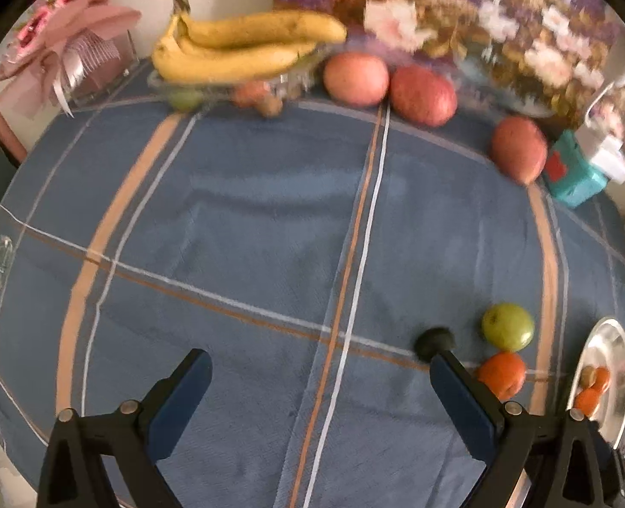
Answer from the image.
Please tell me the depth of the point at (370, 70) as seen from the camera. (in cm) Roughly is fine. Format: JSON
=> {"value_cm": 22}
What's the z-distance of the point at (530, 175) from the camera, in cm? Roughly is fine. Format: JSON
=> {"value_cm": 21}
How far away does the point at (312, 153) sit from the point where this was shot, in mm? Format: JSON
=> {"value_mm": 227}
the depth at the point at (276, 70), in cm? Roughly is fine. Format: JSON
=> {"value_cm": 20}
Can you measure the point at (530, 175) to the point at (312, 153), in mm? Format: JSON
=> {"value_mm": 248}
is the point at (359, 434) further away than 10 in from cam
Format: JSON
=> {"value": false}
